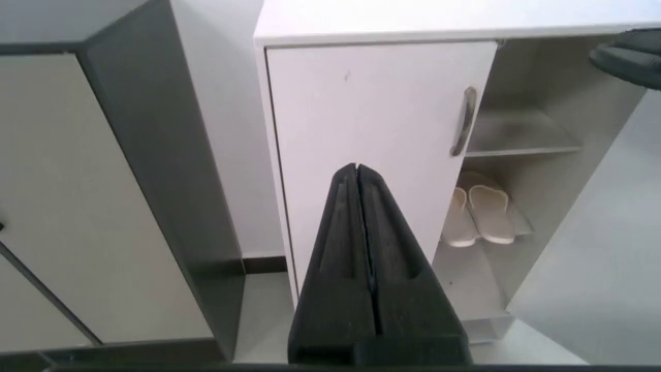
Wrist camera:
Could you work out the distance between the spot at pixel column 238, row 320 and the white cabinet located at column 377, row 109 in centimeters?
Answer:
69.2 centimeters.
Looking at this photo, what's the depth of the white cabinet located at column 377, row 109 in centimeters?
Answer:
37.7 centimeters.
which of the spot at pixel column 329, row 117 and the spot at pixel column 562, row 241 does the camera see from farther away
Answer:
The spot at pixel column 562, row 241.
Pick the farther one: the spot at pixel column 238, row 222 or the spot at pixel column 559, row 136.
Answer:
The spot at pixel column 238, row 222.
